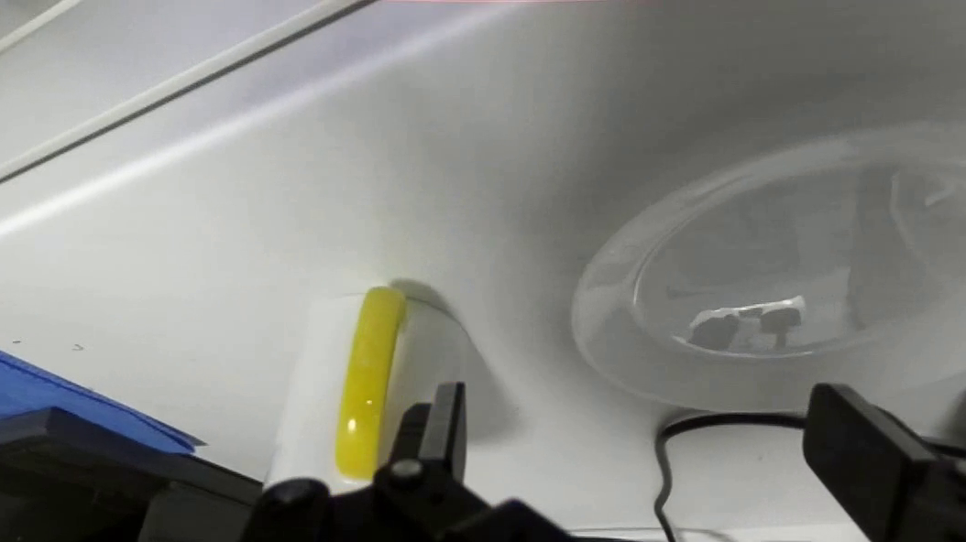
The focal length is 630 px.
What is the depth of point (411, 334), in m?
0.27
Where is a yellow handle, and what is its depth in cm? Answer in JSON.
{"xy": [382, 312], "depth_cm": 23.9}
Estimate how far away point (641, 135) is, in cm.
19.8
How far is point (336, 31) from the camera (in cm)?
18.3
